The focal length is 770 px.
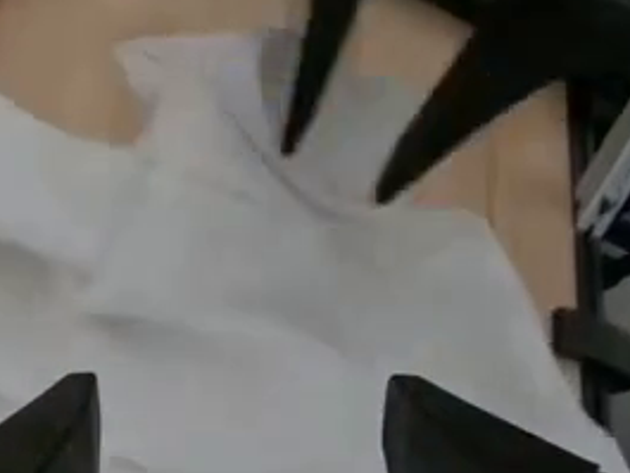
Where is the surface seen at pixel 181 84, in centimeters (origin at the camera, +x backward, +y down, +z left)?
(-33.7, -6.6, 5.9)

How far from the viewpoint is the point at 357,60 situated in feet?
1.39

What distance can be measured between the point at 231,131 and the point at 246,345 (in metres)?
0.10

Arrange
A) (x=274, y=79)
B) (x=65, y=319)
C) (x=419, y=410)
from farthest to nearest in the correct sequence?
(x=274, y=79) → (x=65, y=319) → (x=419, y=410)

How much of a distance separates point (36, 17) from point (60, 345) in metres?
0.15

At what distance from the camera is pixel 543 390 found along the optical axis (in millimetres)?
374

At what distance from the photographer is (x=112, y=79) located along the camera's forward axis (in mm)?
333

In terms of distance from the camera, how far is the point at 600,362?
16.37 inches

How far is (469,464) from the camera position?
0.275 ft

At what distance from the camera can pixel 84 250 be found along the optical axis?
0.29 meters

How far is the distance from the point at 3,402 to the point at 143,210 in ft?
0.31

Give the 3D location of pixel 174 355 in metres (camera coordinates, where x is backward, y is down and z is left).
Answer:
(-0.294, 0.046, 0.055)

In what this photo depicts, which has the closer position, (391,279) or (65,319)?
(65,319)

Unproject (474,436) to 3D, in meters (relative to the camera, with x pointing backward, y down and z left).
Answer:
(-0.088, 0.022, -0.017)

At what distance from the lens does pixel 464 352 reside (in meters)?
0.37

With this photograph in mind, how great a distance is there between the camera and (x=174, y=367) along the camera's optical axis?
0.956 feet

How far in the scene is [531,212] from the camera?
44.8cm

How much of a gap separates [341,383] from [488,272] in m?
0.10

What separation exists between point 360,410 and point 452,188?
0.14 m

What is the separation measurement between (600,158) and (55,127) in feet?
1.02

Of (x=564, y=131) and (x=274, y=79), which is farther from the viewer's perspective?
(x=564, y=131)

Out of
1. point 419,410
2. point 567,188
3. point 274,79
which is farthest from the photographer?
point 567,188
